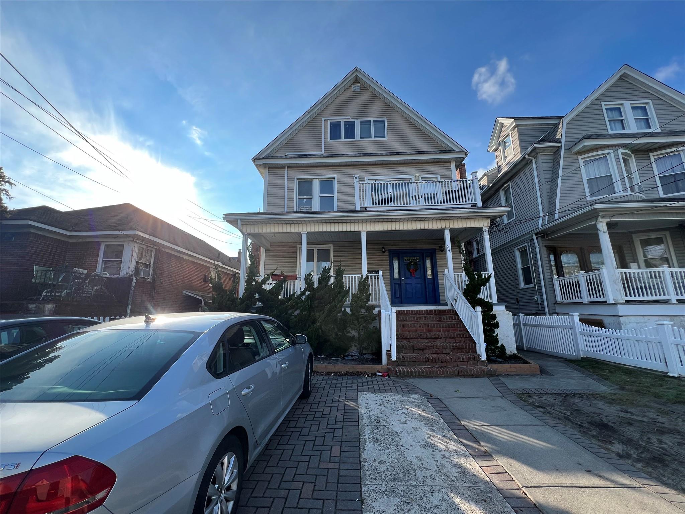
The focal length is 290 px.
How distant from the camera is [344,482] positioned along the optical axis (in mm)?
2738

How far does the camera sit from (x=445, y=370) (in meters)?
6.45

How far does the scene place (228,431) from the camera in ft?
7.17

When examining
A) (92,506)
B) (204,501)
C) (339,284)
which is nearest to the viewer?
(92,506)

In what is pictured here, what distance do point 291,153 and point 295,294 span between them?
7.51m

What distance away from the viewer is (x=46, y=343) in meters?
2.42

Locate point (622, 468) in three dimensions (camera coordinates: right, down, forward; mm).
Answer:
(2859, 2160, 2967)

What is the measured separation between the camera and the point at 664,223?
436 inches

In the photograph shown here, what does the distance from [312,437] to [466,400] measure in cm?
287

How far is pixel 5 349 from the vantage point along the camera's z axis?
11.6 ft

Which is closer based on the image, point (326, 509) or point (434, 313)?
point (326, 509)

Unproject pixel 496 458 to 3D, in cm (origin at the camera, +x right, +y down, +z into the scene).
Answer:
(168, 218, 316)

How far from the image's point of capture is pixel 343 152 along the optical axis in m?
13.0

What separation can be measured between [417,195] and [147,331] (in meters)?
10.1

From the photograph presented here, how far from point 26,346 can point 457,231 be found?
11.4m

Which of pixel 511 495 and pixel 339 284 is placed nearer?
pixel 511 495

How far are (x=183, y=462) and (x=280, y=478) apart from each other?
1430mm

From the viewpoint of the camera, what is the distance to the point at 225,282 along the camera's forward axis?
20.2 metres

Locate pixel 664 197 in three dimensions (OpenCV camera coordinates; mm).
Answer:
(11625, -2130, 10484)

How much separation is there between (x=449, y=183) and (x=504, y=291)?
23.9 feet

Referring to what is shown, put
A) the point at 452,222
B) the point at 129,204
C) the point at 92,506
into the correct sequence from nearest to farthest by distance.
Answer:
the point at 92,506, the point at 452,222, the point at 129,204

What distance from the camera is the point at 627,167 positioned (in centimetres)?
1180

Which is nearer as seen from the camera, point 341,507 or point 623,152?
point 341,507
